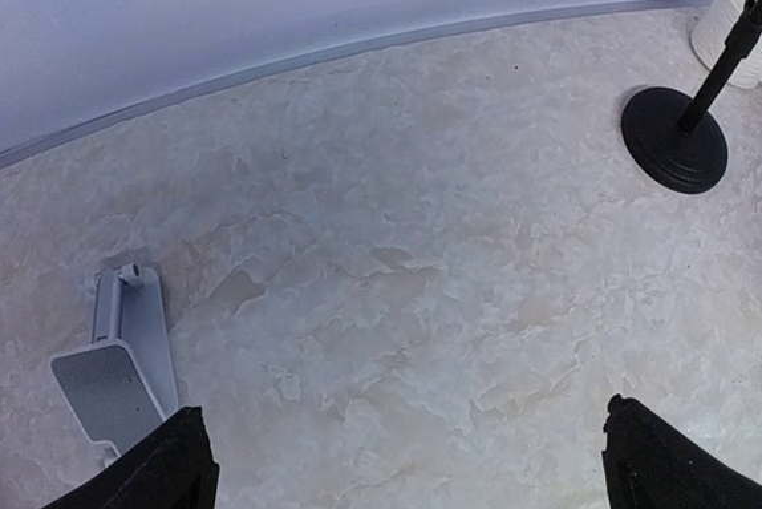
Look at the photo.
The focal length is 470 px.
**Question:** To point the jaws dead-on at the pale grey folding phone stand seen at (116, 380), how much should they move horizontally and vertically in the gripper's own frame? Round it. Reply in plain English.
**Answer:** The alignment correction needed for the pale grey folding phone stand seen at (116, 380) in the tool frame is 17 centimetres left and 11 centimetres down.

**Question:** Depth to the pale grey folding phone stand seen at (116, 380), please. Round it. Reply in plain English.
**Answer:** Measured from the camera, the pale grey folding phone stand seen at (116, 380) is 23 centimetres away.

